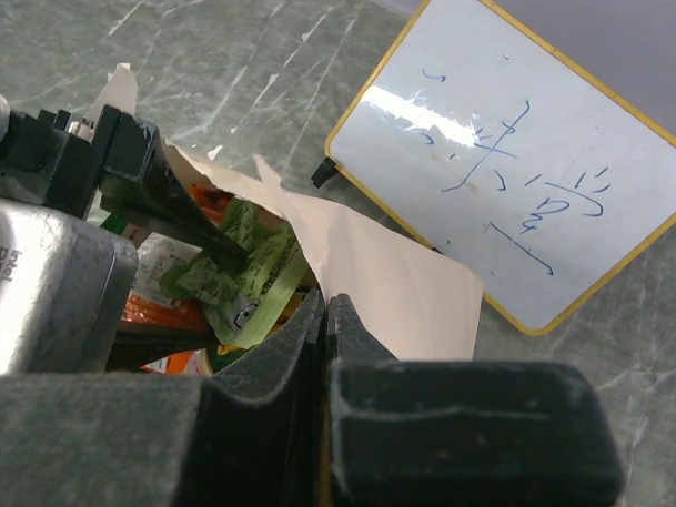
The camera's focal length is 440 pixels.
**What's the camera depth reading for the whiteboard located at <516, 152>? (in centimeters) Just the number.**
40.0

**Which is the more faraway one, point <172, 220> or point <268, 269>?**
point <268, 269>

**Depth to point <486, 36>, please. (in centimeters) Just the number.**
39.0

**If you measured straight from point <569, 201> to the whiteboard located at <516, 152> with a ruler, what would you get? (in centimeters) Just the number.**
6.5

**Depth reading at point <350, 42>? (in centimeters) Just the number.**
54.7

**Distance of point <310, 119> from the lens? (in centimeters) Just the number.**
52.3

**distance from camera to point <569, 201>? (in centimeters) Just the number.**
39.1

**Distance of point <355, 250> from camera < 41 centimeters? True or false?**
true

